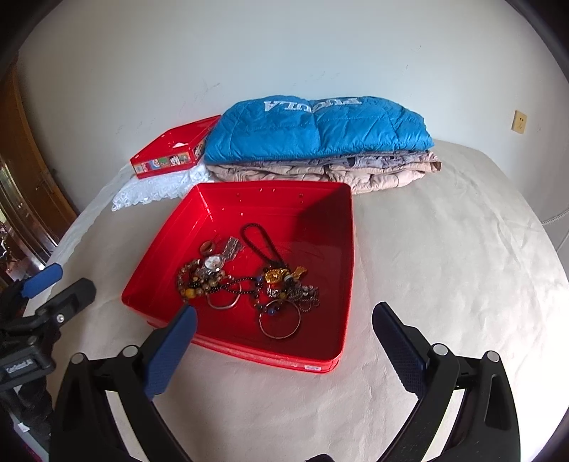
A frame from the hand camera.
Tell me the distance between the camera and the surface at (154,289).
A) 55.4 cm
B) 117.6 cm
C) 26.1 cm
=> C
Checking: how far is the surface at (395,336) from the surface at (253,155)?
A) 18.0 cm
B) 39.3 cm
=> B
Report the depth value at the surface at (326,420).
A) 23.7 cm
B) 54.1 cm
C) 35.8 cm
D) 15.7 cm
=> D
